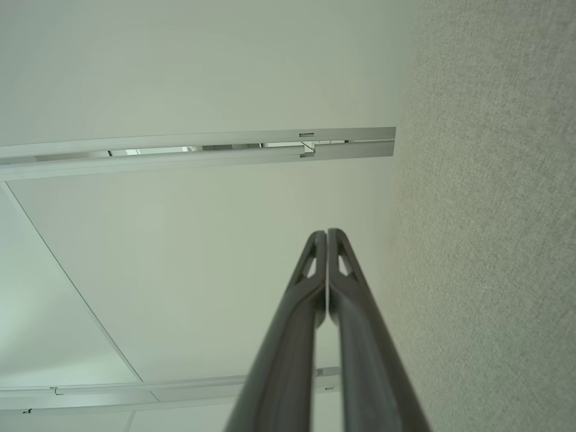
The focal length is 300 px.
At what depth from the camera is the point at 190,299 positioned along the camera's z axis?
1029 millimetres

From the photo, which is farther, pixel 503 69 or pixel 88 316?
pixel 88 316

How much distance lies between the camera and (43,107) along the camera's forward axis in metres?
0.703

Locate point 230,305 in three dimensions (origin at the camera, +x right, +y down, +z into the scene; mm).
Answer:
(-196, 305, 1043)

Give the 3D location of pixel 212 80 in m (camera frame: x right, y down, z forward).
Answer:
(-0.164, -0.295, 0.656)

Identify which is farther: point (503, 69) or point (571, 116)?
point (503, 69)

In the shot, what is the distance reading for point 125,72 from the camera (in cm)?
65.7

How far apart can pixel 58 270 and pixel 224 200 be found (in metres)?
0.589

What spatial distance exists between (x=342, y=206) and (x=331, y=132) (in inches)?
8.29

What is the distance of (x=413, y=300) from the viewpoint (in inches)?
13.13

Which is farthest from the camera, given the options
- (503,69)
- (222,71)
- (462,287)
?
(222,71)

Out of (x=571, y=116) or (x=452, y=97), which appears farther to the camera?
(x=452, y=97)

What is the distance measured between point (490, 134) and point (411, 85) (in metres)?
0.169

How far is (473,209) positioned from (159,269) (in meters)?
0.937

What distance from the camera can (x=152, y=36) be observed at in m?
0.616

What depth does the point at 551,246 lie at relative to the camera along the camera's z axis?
0.138 m

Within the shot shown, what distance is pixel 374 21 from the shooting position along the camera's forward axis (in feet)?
1.865

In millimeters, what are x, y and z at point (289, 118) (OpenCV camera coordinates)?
(3, -227, 690)

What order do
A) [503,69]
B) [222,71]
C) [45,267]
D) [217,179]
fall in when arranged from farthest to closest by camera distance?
[45,267] → [217,179] → [222,71] → [503,69]

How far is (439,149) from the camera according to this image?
25.0 cm

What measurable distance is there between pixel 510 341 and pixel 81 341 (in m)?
1.387

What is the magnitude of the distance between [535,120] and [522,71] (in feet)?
0.099

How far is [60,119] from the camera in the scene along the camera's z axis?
718 mm
